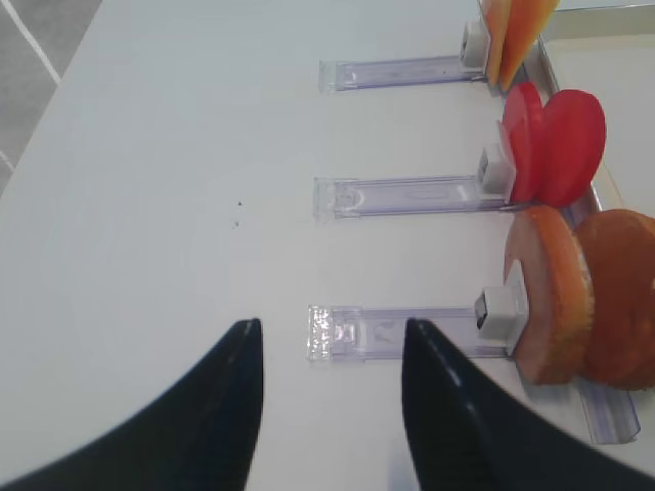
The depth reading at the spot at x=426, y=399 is 0.095 m.
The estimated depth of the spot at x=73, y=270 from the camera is 0.386 m.
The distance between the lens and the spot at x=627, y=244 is 0.260 m.
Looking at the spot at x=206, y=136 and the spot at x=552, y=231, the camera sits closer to the spot at x=552, y=231.
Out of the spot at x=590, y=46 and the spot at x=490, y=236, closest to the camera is the spot at x=490, y=236.
